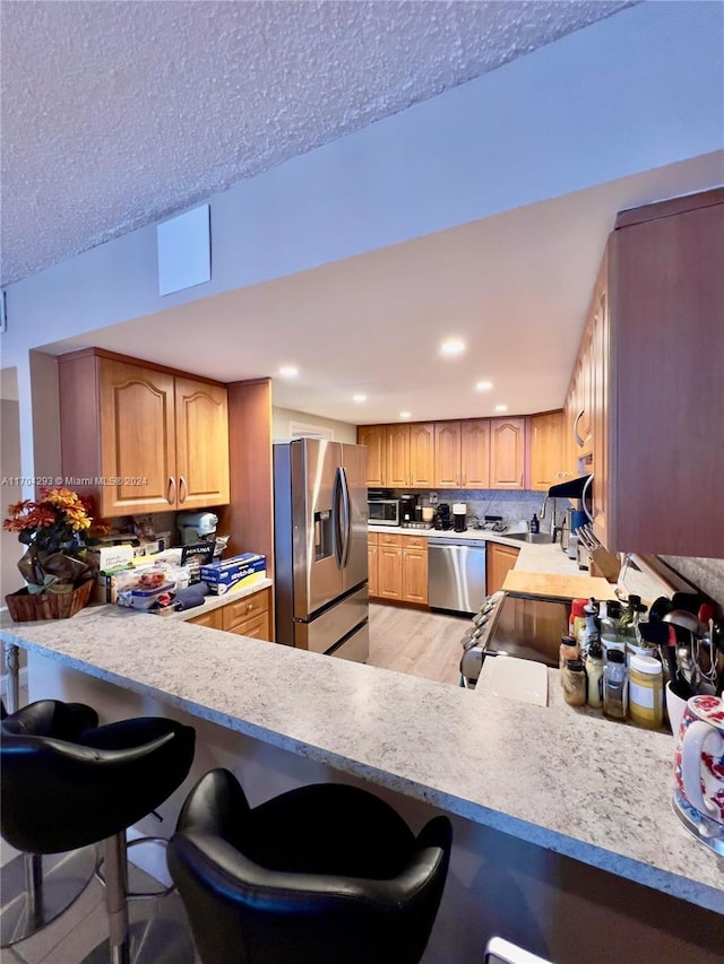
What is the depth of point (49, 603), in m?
1.642
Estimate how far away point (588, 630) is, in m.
1.305
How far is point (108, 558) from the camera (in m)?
1.936
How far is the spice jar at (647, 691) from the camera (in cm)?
107.2
